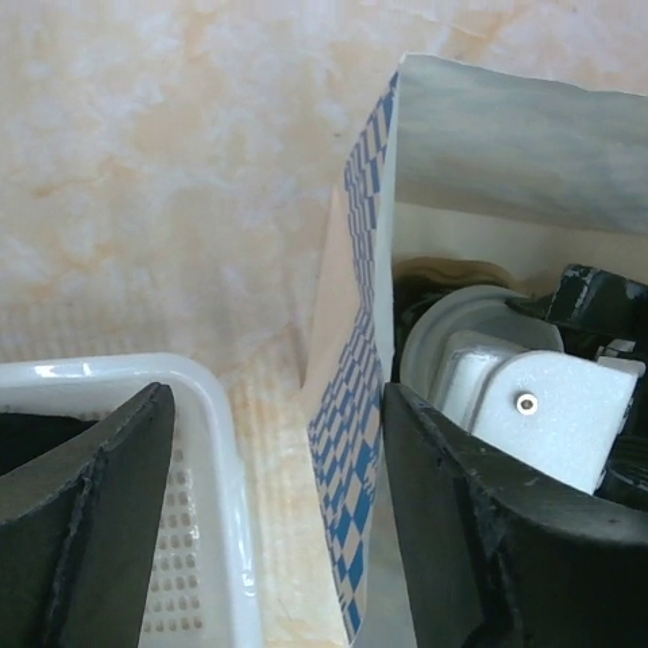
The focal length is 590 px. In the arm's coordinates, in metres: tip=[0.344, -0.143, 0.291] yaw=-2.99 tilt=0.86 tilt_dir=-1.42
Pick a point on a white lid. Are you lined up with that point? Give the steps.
White lid: at (471, 309)
Going straight down, the gripper lands at: (274, 349)
Gap right in the picture ≈ 0.104 m
Gap up in the picture ≈ 0.027 m
Picture right, in the arm's axes = (cos(yaw), sin(yaw)) = (cos(-2.99), sin(-2.99)) = (-0.989, -0.151)
Picture up, in the arm's axes = (-sin(yaw), cos(yaw)) = (0.151, -0.989)
Move = gap right · picture right + gap up · picture up = 0.104 · (-0.989, -0.151) + 0.027 · (0.151, -0.989) = (-0.099, -0.042) m
Target = tip + move = (0.344, -0.143) + (-0.099, -0.042) = (0.245, -0.185) m
Distance to move = √((-0.099)² + (-0.042)²) = 0.108 m
Lined up (within 0.02 m)? 0.108 ≥ 0.02, so no
